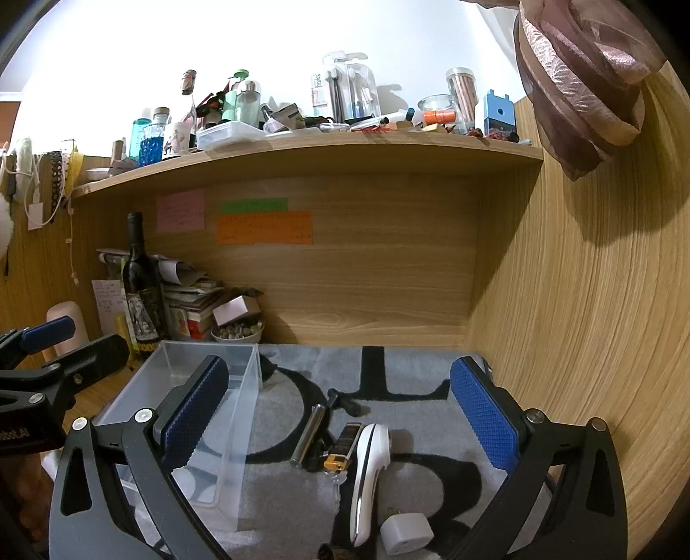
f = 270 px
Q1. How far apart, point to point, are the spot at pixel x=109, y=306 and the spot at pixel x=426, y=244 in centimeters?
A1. around 66.8 cm

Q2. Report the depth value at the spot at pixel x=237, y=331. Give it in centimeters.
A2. around 46.8 cm

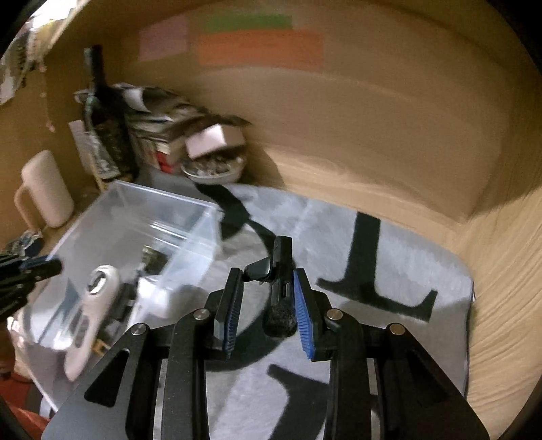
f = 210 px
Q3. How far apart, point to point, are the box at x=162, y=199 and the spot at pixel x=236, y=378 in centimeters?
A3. around 20.3 cm

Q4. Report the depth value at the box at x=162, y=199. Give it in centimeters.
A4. around 21.8 cm

